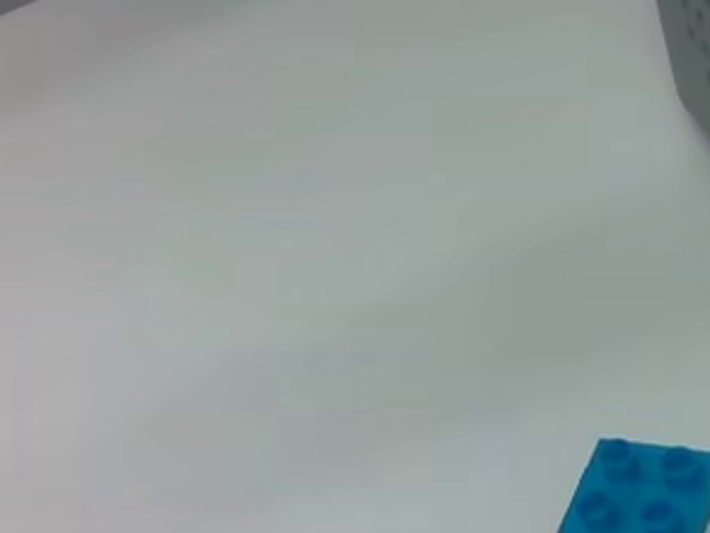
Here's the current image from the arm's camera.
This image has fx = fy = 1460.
Q1. In this photo, does the spot at pixel (633, 367) lie less than 16 centimetres from the point the shot was taken from? Yes or no?
A1. No

Q2. In this photo, does the spot at pixel (37, 500) lie less than 60 centimetres from the point the shot was taken from? Yes or no?
A2. Yes

Q3. In this photo, does the spot at pixel (500, 398) lie less than 28 centimetres from the point the shot was taken from? Yes or no?
A3. No

